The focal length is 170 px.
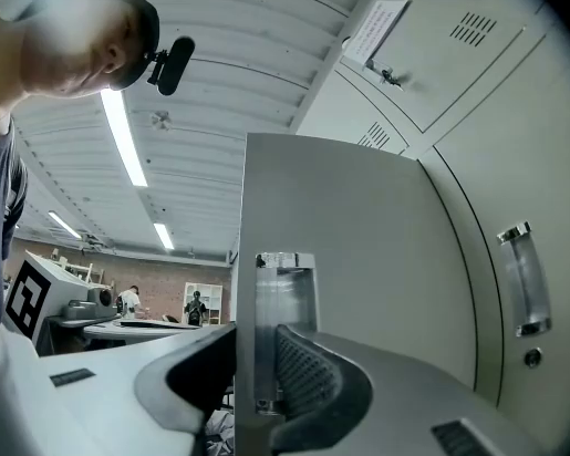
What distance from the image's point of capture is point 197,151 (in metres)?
1.745

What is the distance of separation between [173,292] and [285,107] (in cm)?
469.8

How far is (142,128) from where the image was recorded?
4.261 ft

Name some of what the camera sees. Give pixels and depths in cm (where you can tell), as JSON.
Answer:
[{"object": "metal strip", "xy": [286, 290], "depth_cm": 11.0}, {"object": "locker door", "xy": [351, 245]}]

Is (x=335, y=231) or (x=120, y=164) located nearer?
(x=335, y=231)

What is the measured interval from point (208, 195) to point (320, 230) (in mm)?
2669

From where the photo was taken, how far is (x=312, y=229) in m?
0.126

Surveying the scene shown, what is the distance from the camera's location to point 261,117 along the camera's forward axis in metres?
1.551

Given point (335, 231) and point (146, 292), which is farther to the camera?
point (146, 292)

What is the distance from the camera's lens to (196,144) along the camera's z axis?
1664 millimetres

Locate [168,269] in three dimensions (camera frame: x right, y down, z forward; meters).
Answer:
(-3.201, 1.122, 3.871)

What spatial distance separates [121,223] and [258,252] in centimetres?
416.2

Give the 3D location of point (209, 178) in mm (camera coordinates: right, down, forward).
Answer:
(-1035, -709, 2165)

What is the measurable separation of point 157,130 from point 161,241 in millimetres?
3318

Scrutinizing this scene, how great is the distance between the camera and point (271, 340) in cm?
9.8

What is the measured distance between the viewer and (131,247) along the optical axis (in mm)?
3390

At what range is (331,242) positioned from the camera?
0.408ft

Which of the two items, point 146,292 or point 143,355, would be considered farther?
point 146,292
